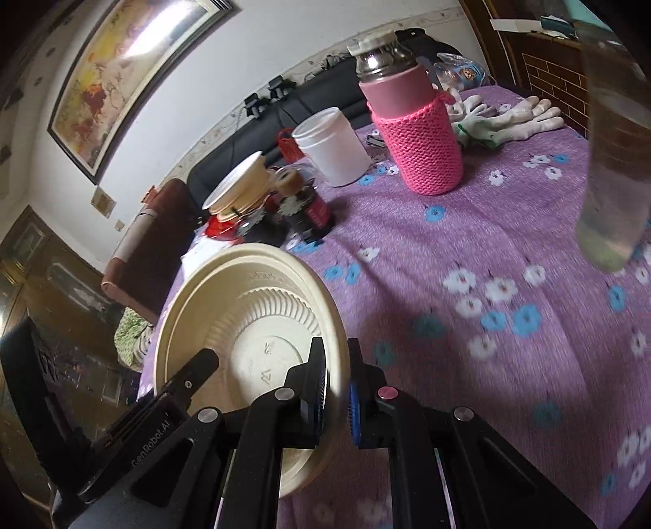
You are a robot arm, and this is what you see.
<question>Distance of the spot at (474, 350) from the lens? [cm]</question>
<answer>15.6</answer>
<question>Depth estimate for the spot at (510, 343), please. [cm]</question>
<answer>14.3</answer>
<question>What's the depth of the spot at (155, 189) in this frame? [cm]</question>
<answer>137.8</answer>
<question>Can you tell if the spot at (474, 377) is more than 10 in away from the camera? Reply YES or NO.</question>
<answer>NO.</answer>
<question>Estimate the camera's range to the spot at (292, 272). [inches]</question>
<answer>4.6</answer>
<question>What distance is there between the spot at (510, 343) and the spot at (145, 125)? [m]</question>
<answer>2.140</answer>
